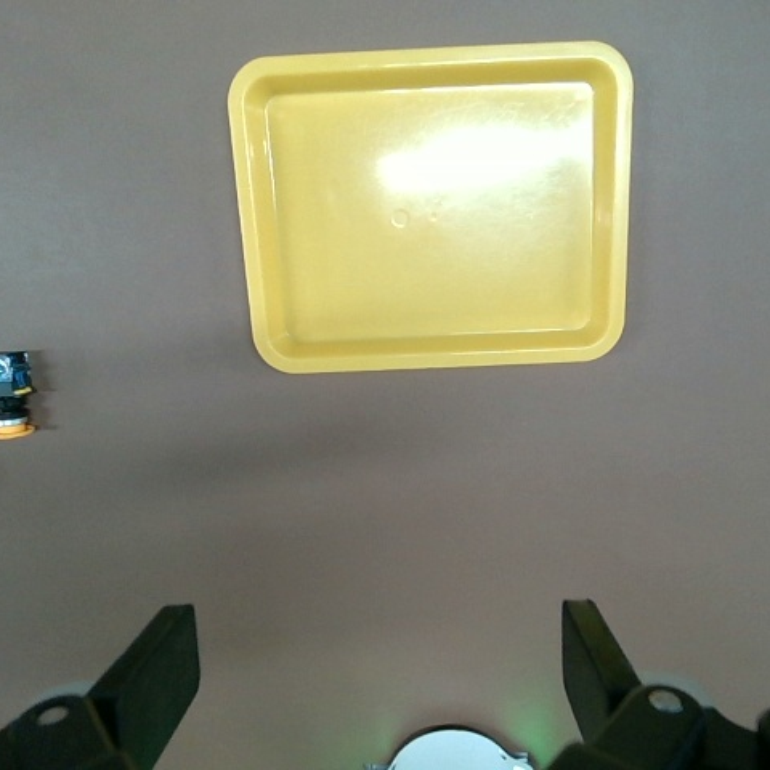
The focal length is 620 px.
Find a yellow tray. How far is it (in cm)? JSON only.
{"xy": [433, 196], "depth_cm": 54.8}
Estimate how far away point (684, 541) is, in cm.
63.2
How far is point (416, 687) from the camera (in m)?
0.679
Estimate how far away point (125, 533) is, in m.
0.634
